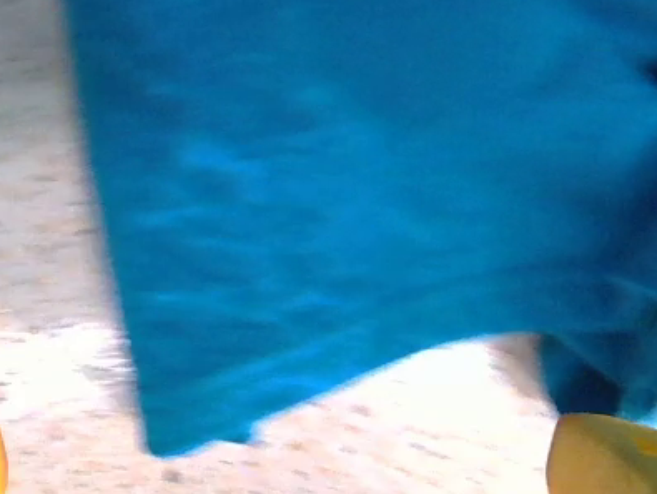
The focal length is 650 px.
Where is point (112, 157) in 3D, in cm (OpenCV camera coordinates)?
(-5.6, -2.3, 16.2)

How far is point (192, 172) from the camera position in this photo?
166 millimetres

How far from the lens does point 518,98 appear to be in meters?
0.182

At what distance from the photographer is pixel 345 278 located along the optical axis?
18.7cm

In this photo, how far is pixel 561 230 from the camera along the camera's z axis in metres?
0.202

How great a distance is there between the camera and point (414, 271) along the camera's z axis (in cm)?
19.4

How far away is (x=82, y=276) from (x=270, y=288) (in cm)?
5.1

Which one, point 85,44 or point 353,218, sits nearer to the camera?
point 85,44

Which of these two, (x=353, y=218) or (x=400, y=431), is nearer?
(x=353, y=218)

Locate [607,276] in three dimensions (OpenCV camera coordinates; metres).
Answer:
(0.085, 0.009, 0.207)

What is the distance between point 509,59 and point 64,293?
0.136m

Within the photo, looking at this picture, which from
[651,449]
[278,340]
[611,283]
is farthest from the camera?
[611,283]

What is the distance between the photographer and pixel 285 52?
0.545ft

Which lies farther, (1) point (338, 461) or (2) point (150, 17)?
(1) point (338, 461)

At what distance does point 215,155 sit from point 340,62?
0.041 m

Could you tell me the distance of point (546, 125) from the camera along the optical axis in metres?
0.186

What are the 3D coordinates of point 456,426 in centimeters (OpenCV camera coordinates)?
(4.2, 6.0, 22.5)

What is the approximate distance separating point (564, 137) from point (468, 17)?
0.147 ft

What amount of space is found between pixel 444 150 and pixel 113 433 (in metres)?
0.125

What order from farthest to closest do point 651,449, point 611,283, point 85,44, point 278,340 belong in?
point 611,283
point 278,340
point 85,44
point 651,449

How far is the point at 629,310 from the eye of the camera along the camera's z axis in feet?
0.687

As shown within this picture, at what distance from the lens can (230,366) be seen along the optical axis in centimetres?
18.0
